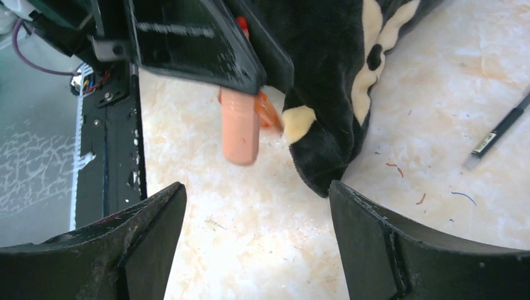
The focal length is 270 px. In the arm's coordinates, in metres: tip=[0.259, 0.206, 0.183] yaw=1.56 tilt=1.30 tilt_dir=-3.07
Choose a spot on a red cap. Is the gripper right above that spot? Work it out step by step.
Red cap: at (240, 19)
Where the gripper would land: (304, 230)
Error right in the image ≈ 0.007 m (measured in the arm's xy plane; from this camera angle, the point appears left of the landing spot)
Error up in the image ≈ 0.067 m
Image right, in the arm's axes = (cos(yaw), sin(yaw)) = (cos(1.56), sin(1.56)) = (0.011, 1.000)
Image up, in the arm's axes = (-sin(yaw), cos(yaw)) = (-1.000, 0.011)
Move = error right * image right + error up * image up = 0.007 * (0.011, 1.000) + 0.067 * (-1.000, 0.011) = (-0.067, 0.008) m
Goal = tip + move = (0.259, 0.206) + (-0.067, 0.008) = (0.192, 0.214) m
Distance to move = sqrt((-0.067)^2 + 0.008^2) = 0.067 m
Lined up (within 0.02 m)? 0.067 >= 0.02, so no
